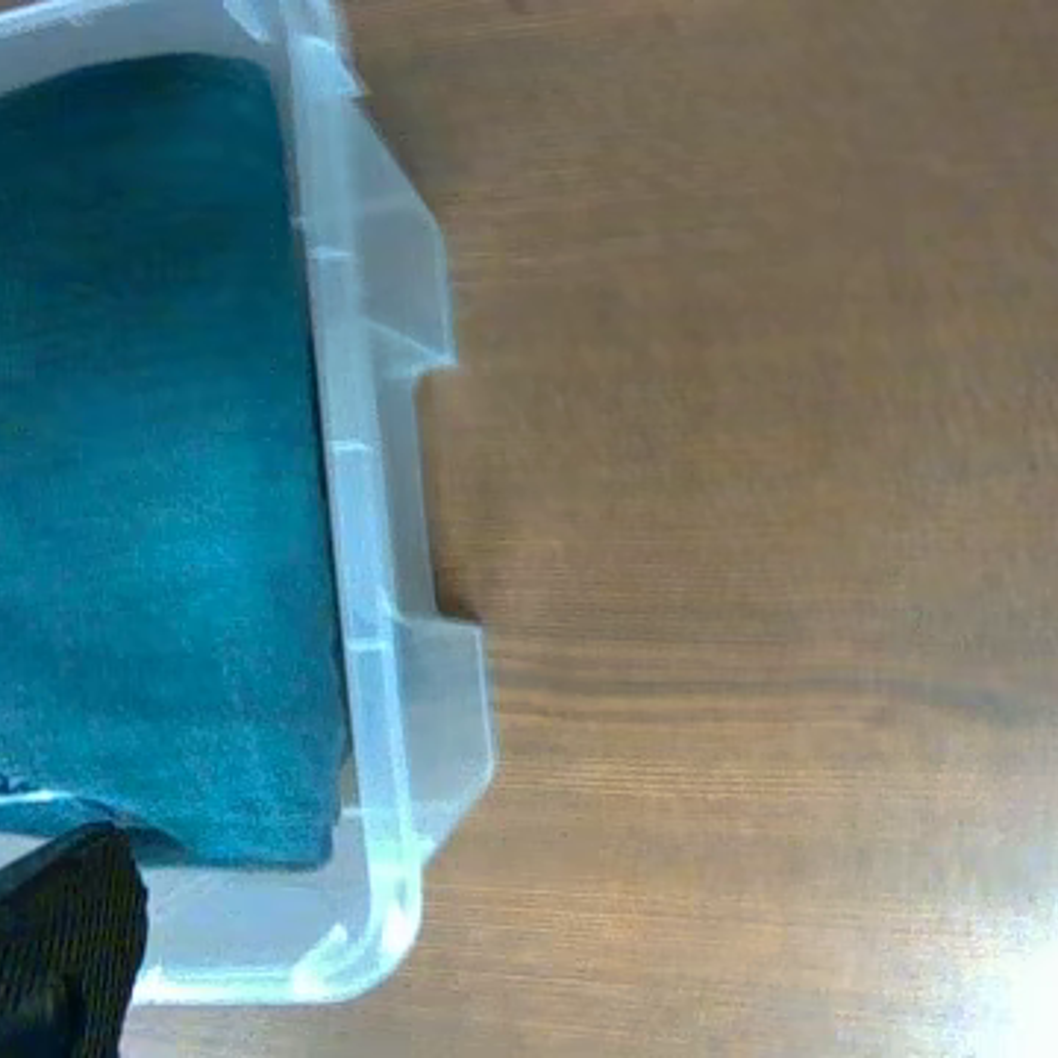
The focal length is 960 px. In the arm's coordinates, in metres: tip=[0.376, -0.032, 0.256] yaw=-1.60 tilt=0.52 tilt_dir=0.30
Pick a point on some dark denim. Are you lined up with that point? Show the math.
Dark denim: pixel (42, 442)
Where the gripper would land: (722, 666)
Error right in the picture ≈ -0.188 m
Error up in the picture ≈ 0.069 m
Picture right, in the arm's axes = (cos(yaw), sin(yaw)) = (cos(-1.60), sin(-1.60)) = (-0.029, -1.000)
Picture up, in the arm's axes = (-sin(yaw), cos(yaw)) = (1.000, -0.029)
Move = error right × picture right + error up × picture up = -0.188 × (-0.029, -1.000) + 0.069 × (1.000, -0.029) = (0.074, 0.186) m
Goal = tip + move = (0.376, -0.032) + (0.074, 0.186) = (0.450, 0.154) m
Length of the move = √(0.074² + 0.186²) = 0.200 m
Lined up (within 0.02 m)? 0.200 ≥ 0.02, so no
